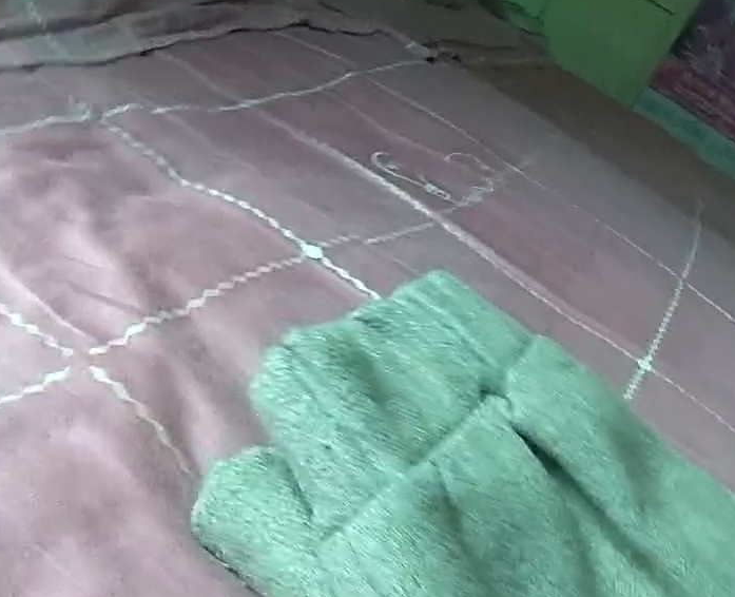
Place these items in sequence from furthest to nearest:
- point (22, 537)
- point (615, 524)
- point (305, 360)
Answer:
point (615, 524) → point (305, 360) → point (22, 537)

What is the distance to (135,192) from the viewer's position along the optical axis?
0.338m

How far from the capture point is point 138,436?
0.698 ft

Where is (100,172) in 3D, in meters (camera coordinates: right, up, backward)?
(-0.119, 0.060, -0.342)

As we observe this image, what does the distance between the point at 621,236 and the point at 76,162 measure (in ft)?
1.320

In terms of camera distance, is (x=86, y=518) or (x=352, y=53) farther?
(x=352, y=53)

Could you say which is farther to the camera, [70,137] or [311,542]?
[70,137]

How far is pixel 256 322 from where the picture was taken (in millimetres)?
288

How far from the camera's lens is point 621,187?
0.697 metres

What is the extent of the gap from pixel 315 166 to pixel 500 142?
22.9cm

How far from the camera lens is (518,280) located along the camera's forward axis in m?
0.438

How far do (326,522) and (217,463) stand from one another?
0.052 meters

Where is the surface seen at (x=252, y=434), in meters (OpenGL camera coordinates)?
(-0.035, -0.040, -0.236)

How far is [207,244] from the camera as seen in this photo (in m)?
0.323

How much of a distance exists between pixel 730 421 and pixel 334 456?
312mm

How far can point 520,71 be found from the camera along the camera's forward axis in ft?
3.541

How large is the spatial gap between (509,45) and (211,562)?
1.098 meters

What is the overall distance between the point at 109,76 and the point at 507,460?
356 mm

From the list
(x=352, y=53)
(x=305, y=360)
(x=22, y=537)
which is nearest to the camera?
(x=22, y=537)

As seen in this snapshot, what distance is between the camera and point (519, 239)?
48.8 cm

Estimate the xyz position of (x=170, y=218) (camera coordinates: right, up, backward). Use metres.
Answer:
(-0.083, 0.036, -0.330)

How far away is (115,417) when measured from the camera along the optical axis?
21.5cm
